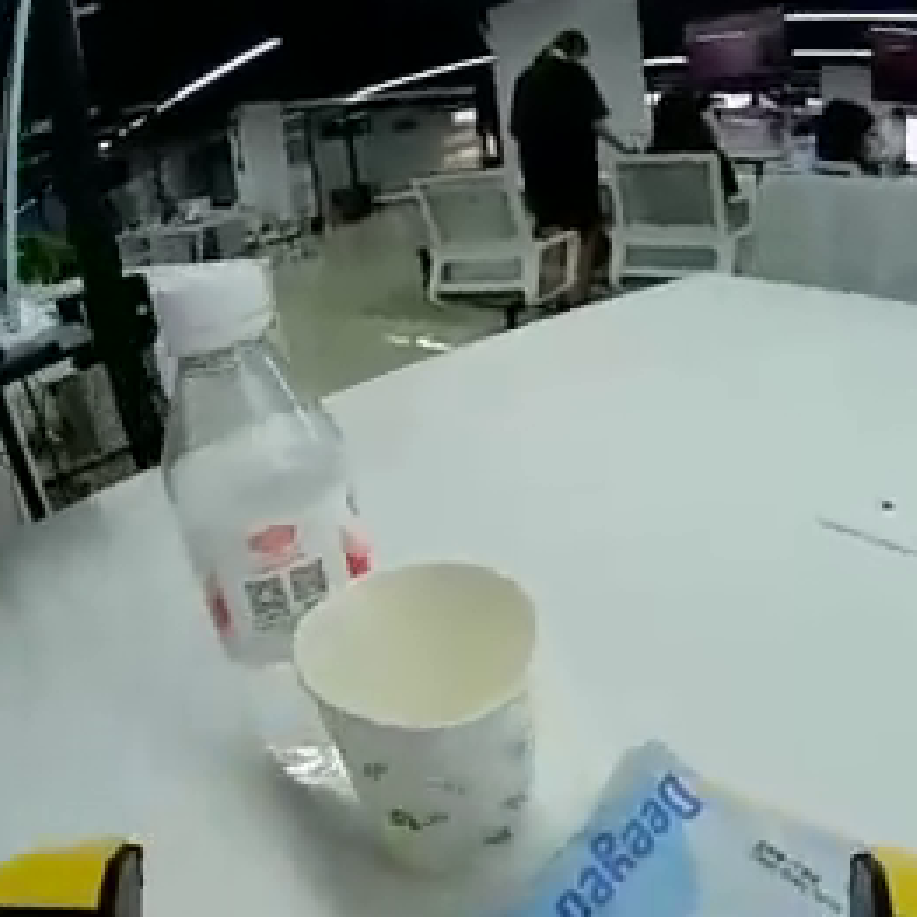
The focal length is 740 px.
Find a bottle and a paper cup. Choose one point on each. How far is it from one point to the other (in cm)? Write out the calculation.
Bottle: at (253, 446), depth ≈ 19.5 cm
Paper cup: at (414, 656), depth ≈ 19.6 cm
Gap across the image ≈ 7.3 cm
Depth gap = 19.6 - 19.5 = 0.1 cm
Distance = √(gap across the image² + depth gap²) = √(7.3² + 0.1²) = 7.3 cm
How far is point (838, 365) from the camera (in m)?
0.599
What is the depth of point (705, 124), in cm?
258.3
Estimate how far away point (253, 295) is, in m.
0.186
